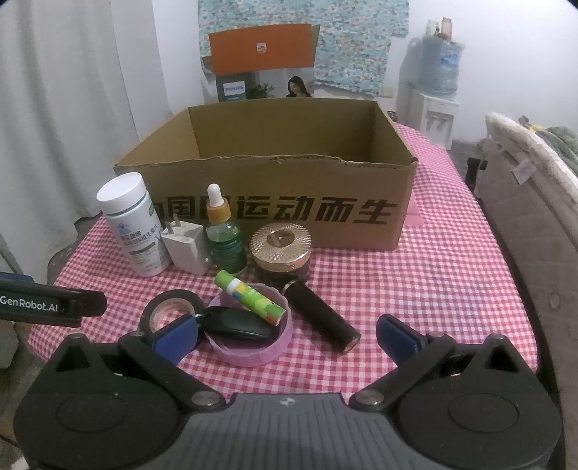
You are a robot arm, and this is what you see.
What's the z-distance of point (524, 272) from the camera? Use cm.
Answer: 45.9 cm.
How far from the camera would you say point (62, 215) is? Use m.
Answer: 0.992 m.
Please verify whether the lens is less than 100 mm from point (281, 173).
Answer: No.
